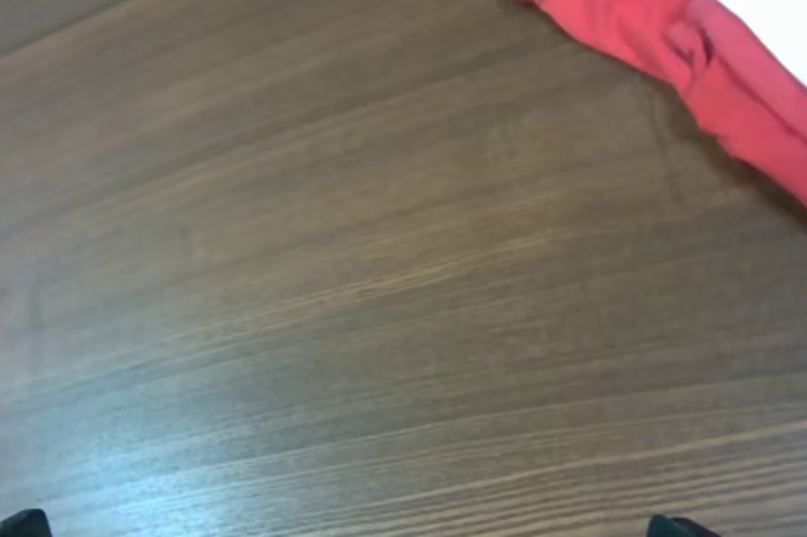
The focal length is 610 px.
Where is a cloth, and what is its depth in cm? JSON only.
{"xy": [655, 21], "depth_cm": 36.7}
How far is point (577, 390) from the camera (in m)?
0.32
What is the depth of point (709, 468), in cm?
28.3
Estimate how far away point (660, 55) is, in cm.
36.2
